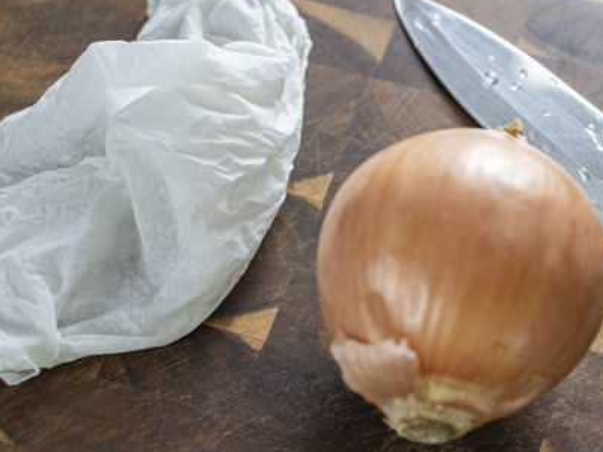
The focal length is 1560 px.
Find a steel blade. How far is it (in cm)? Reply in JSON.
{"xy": [588, 154], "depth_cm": 51.3}
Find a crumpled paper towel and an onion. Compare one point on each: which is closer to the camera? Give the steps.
Crumpled paper towel: at (127, 184), depth ≈ 49.5 cm
Onion: at (460, 277), depth ≈ 42.2 cm
Comparison: 42.2 < 49.5
Answer: onion
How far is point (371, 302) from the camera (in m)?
0.428
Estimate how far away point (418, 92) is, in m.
0.538
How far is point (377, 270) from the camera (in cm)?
42.8
